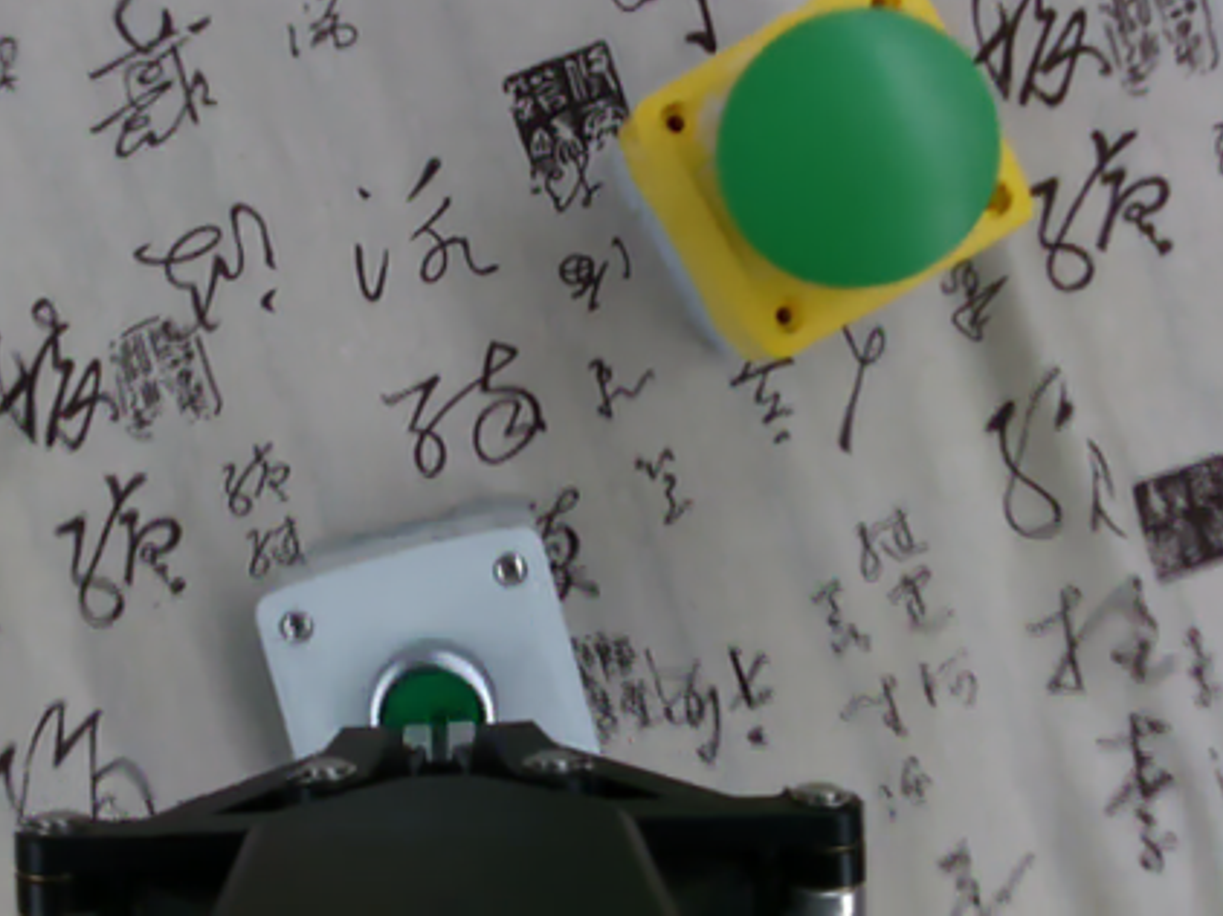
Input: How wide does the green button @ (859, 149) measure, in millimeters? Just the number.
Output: 59
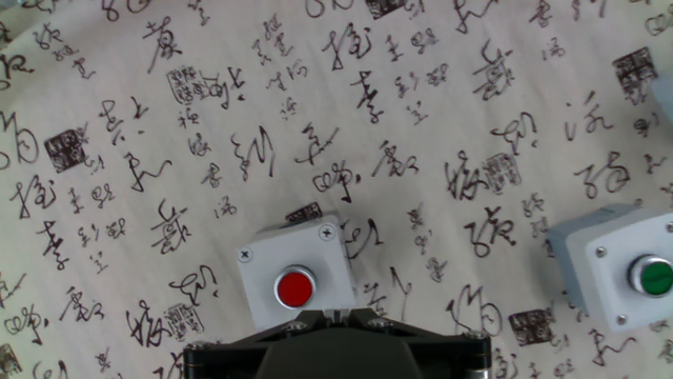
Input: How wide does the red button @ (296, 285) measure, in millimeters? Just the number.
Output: 24
